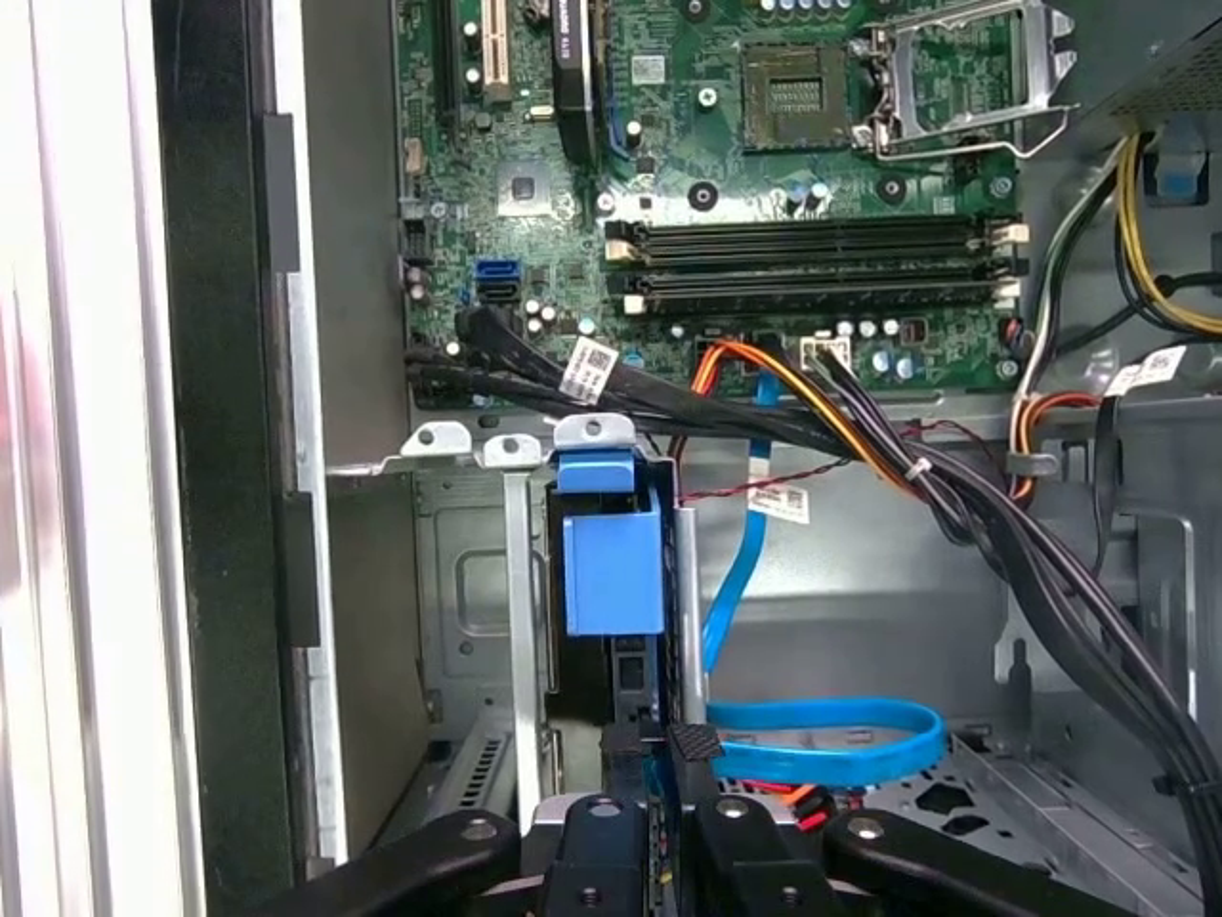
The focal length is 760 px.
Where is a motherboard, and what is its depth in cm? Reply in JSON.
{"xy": [646, 176], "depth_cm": 30.1}
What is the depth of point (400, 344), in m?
0.29
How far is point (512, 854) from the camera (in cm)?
10.7
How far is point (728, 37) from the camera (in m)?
0.30
